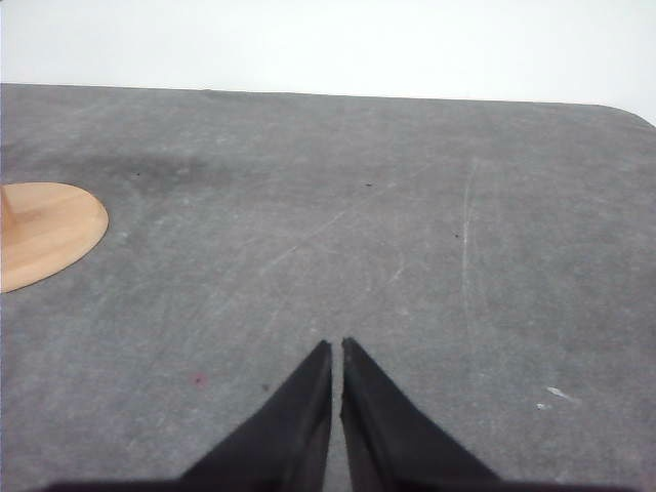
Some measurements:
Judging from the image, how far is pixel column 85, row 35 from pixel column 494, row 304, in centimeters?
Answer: 67.7 cm
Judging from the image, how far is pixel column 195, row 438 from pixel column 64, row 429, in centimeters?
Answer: 6.4 cm
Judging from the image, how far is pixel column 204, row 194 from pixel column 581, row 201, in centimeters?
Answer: 35.0 cm
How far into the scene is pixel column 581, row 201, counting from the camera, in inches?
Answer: 17.1 in
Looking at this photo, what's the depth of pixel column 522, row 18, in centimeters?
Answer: 62.0 cm
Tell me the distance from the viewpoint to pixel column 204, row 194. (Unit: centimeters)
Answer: 42.9 cm
